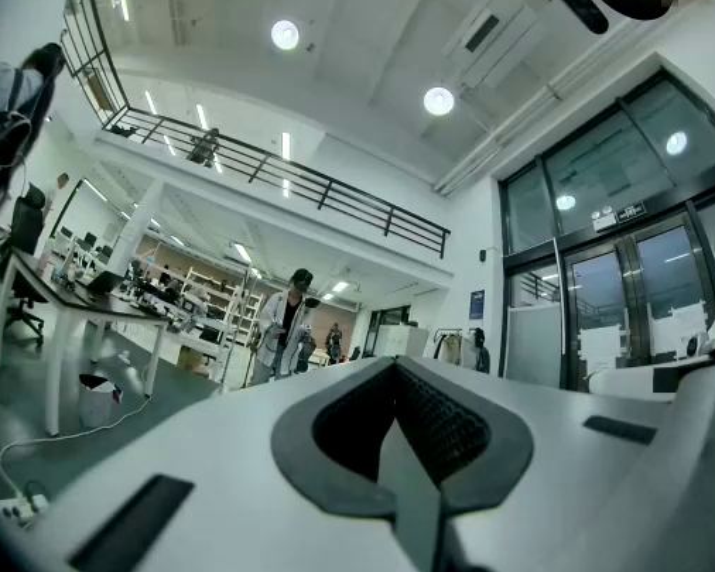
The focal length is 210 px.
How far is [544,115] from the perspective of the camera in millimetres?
2014

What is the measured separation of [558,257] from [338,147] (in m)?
4.602

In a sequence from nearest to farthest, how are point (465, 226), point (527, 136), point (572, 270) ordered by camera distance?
point (572, 270)
point (527, 136)
point (465, 226)

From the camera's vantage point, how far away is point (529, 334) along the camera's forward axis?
2.420 m

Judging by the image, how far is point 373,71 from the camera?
314.1 cm

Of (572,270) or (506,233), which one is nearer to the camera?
(572,270)

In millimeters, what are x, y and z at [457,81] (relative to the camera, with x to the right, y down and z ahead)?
(1710, -3731, 2564)

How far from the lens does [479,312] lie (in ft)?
9.974

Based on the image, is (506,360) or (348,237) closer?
(506,360)

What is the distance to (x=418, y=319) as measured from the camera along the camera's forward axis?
15.411 ft

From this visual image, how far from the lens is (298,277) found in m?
1.987

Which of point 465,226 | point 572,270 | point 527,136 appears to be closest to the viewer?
point 572,270

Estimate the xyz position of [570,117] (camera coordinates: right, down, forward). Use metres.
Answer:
(3.147, -2.463, 1.636)

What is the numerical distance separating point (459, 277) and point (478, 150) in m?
2.565

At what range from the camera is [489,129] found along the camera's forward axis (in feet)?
9.633

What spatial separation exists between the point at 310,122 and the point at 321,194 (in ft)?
6.186

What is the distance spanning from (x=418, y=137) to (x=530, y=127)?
8.574ft

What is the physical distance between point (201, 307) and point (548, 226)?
207.69 inches

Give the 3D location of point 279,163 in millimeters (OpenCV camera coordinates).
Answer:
(-1644, -2390, 3810)

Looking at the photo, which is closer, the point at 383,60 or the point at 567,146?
the point at 567,146

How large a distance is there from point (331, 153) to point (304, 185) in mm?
1097

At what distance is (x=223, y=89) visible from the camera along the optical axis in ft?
10.803

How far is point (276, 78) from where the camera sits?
352.1cm
